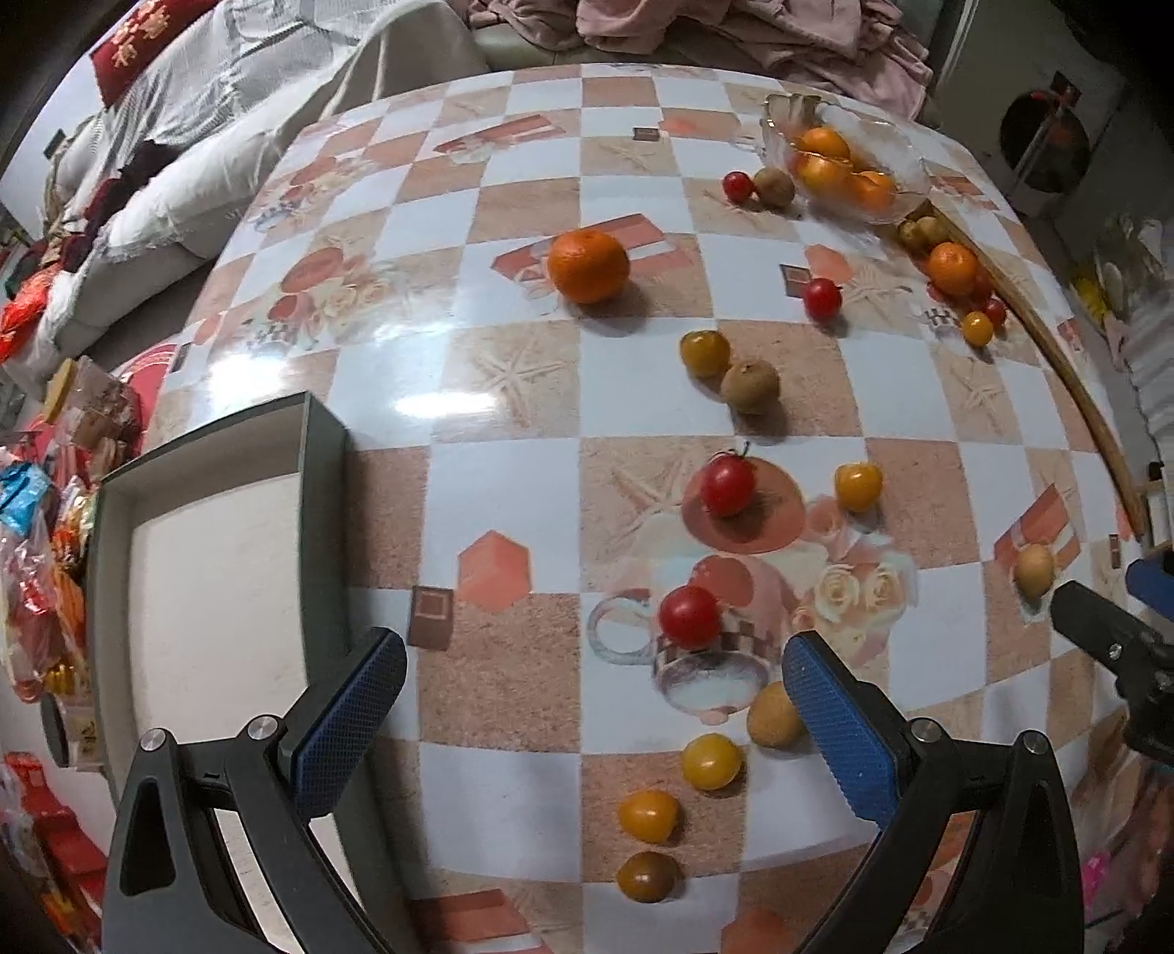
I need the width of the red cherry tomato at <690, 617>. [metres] About 0.022m
